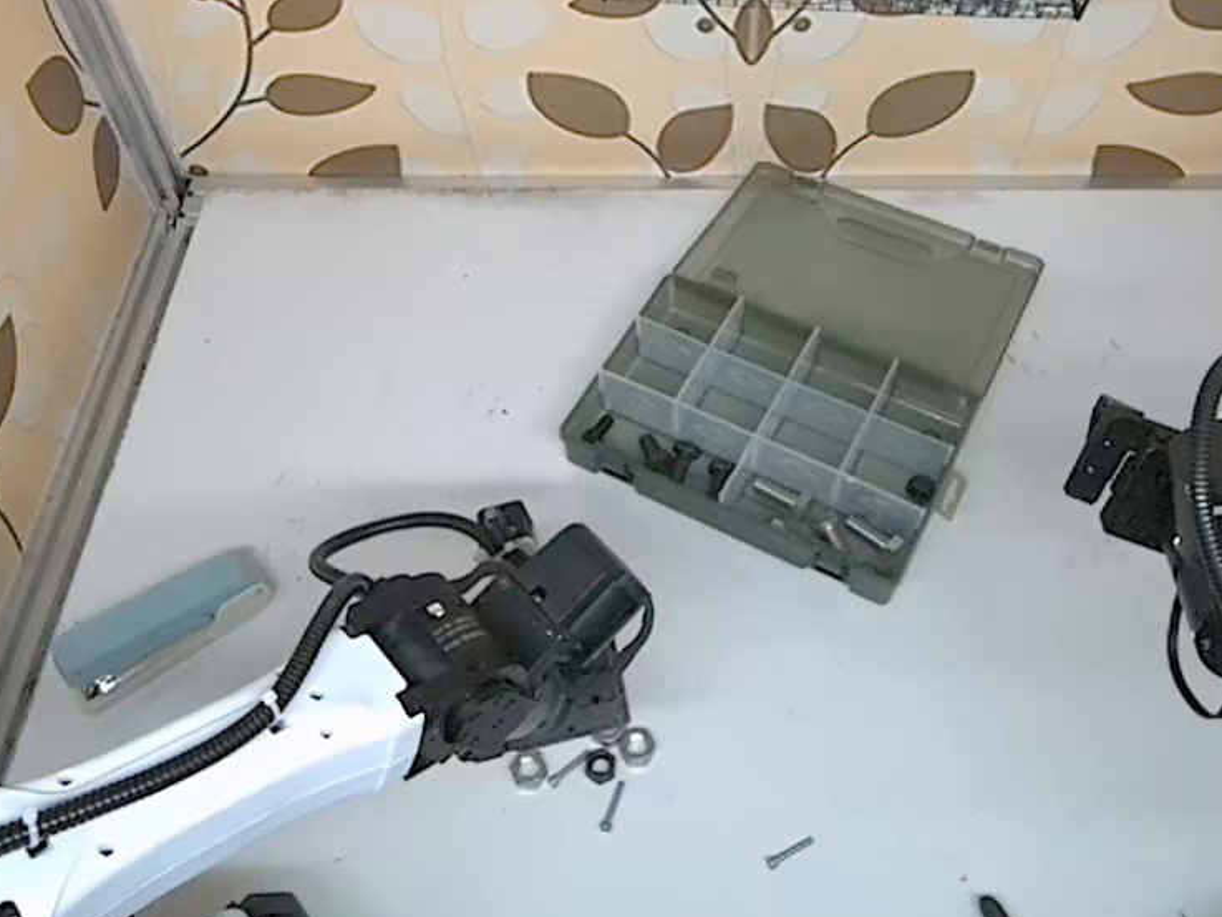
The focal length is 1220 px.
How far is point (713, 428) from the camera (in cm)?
99.0
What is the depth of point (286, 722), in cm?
51.3
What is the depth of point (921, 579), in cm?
95.8
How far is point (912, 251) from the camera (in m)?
1.181
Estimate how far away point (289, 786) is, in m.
0.501
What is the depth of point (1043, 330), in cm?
111.7
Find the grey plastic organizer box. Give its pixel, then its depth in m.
(804, 373), 1.069 m
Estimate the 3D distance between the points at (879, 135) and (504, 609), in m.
0.738
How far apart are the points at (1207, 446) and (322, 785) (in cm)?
42.0
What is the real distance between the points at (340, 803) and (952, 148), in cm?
89.7
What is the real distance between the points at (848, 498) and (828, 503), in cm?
1.6
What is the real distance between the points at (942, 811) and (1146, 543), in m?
0.273
